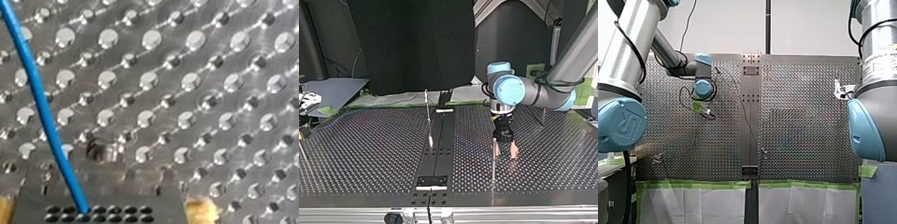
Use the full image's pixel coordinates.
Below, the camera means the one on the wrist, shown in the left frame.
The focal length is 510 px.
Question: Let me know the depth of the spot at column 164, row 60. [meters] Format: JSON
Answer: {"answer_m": 0.241}

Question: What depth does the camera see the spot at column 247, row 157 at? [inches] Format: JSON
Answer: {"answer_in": 10.5}

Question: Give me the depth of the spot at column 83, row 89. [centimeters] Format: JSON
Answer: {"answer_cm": 24.3}

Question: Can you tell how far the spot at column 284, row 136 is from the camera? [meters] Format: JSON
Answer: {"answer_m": 0.264}

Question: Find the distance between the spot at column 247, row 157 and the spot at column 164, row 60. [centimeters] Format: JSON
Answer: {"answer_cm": 6.9}

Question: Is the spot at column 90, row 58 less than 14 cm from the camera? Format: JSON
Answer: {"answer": false}

